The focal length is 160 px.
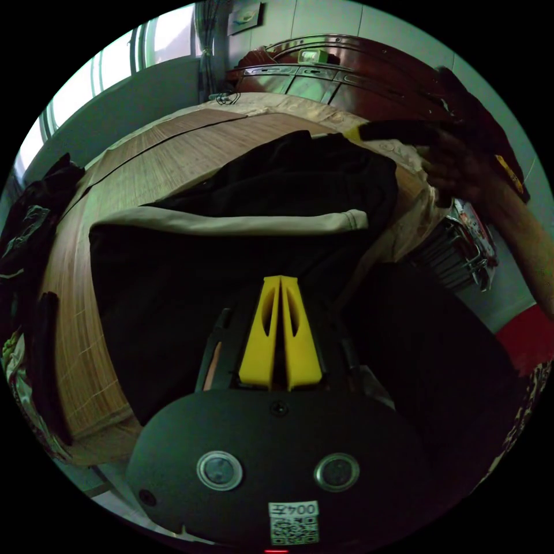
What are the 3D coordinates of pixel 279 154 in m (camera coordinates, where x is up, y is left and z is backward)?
(0.287, -0.001, -0.304)

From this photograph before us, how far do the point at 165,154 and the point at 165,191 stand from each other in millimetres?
309

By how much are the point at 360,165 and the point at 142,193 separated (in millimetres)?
606

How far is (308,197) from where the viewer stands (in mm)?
278

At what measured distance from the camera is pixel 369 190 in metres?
0.296

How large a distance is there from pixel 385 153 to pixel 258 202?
0.693m

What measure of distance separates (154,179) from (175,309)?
1.466ft

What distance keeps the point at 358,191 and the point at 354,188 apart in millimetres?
10

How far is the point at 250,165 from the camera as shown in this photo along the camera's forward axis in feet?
0.962

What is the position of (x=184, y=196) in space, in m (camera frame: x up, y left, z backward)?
(0.163, 0.179, -0.258)

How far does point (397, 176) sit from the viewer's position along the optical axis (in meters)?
0.405

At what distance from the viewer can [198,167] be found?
1.197ft

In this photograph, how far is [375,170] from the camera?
32.3 centimetres

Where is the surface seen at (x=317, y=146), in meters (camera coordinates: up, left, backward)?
(0.365, -0.106, -0.345)

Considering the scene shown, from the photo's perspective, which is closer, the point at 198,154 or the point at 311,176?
the point at 311,176

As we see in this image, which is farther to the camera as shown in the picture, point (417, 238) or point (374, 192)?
point (417, 238)

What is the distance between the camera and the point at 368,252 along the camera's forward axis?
268 mm

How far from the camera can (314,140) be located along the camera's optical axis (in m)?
0.339

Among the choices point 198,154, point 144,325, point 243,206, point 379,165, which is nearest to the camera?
point 144,325

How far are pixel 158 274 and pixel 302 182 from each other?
0.298 m

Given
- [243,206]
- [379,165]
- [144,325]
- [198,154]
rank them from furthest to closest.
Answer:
[198,154], [379,165], [243,206], [144,325]

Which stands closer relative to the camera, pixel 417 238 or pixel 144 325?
pixel 144 325

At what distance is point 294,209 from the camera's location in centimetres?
26.3
